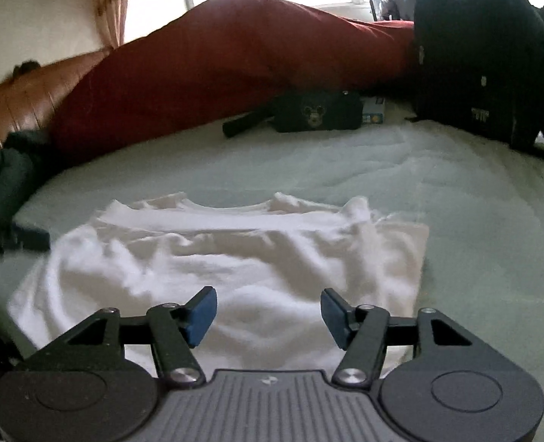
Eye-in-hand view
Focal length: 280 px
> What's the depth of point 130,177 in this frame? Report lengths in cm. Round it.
61
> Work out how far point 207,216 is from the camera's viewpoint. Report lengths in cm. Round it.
33
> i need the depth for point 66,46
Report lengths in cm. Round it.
110
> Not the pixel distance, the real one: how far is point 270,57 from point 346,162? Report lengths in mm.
515
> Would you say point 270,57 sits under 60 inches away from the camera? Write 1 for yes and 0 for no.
1
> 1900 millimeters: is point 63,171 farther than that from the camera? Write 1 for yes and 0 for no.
0
